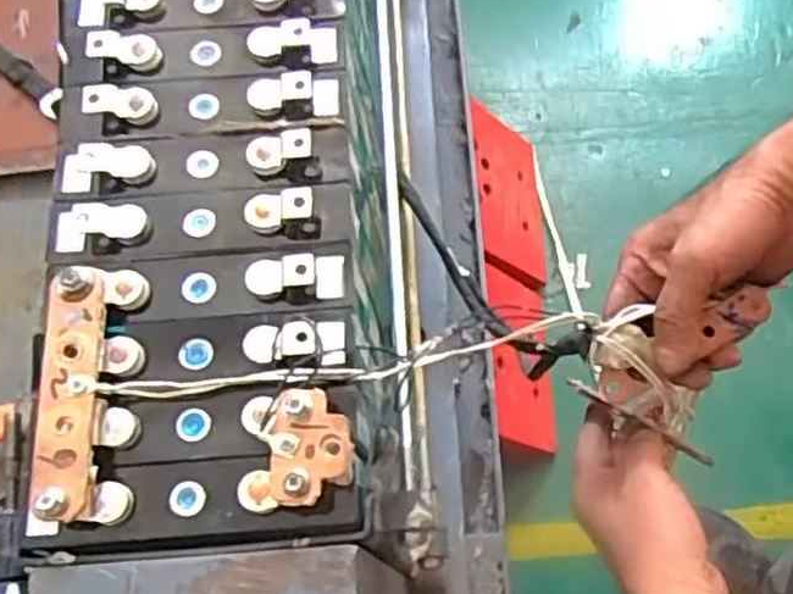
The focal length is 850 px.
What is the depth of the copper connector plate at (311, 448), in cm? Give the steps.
Edge pixels: (310, 388), (310, 507)
Physical span ≈ 4.6 cm
Span in the image = 507 − 388 = 119 px
Depth = focal length × physical span / span in the image = 850 × 4.6 / 119 = 32.9 cm
